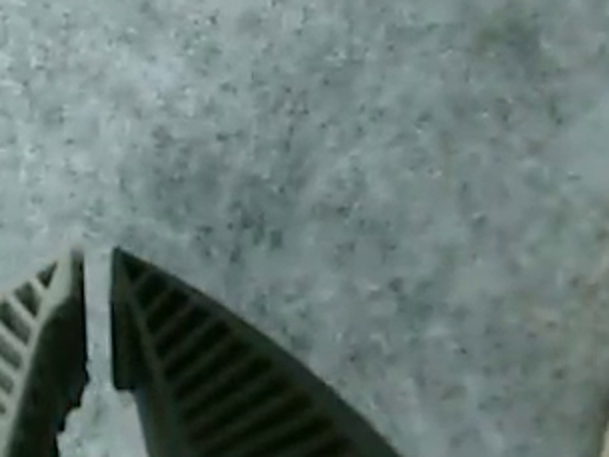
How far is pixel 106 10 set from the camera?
5.75 inches

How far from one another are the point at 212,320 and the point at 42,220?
0.050m

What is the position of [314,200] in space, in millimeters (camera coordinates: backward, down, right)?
(-155, -5, 2)

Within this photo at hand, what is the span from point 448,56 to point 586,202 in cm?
3.5

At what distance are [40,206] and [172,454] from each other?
0.218ft

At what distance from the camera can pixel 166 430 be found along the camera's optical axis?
3.85 inches

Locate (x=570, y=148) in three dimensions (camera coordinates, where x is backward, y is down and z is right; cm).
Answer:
(-16.3, -1.4, 4.5)

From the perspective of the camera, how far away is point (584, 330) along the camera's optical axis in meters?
0.166

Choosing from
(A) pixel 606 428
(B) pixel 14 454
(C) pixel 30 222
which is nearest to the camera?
(B) pixel 14 454

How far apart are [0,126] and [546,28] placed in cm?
9.5

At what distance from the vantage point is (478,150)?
160 millimetres

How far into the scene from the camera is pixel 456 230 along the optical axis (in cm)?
16.0

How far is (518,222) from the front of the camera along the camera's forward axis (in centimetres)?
16.2

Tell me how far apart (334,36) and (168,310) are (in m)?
0.061

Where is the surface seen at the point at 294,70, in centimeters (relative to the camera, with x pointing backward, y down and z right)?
(-15.3, -2.7, -0.2)

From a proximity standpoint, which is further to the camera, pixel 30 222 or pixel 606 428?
pixel 606 428

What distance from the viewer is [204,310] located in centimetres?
11.4

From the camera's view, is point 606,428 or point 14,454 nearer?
point 14,454

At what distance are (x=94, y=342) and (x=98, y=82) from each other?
4.4 cm

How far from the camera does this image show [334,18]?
0.503ft

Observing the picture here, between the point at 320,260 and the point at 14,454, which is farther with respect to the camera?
the point at 320,260

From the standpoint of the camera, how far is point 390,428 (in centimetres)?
16.1

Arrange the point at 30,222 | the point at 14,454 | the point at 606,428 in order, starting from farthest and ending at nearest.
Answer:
the point at 606,428, the point at 30,222, the point at 14,454
